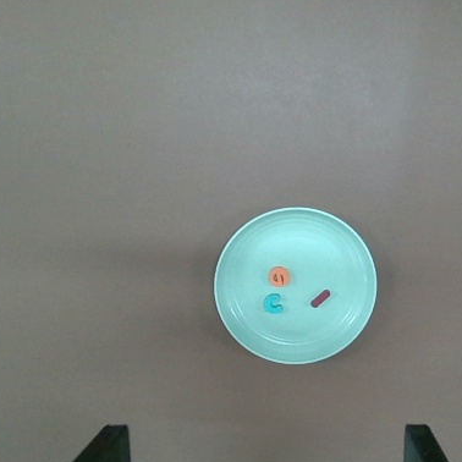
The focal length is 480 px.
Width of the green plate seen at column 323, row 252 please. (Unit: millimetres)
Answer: About 196 millimetres, judging by the image.
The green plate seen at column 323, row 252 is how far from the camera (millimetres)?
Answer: Roughly 590 millimetres from the viewpoint.
